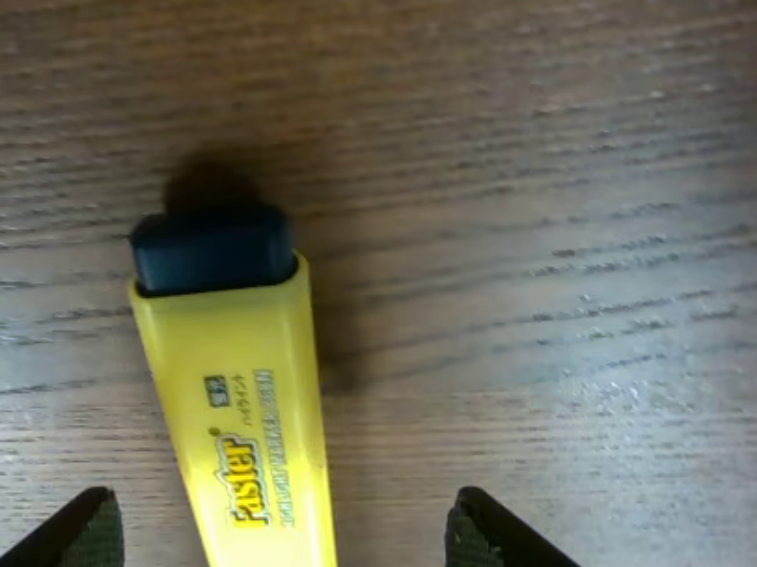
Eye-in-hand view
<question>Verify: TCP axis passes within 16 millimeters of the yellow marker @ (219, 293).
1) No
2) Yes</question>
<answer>1) No</answer>
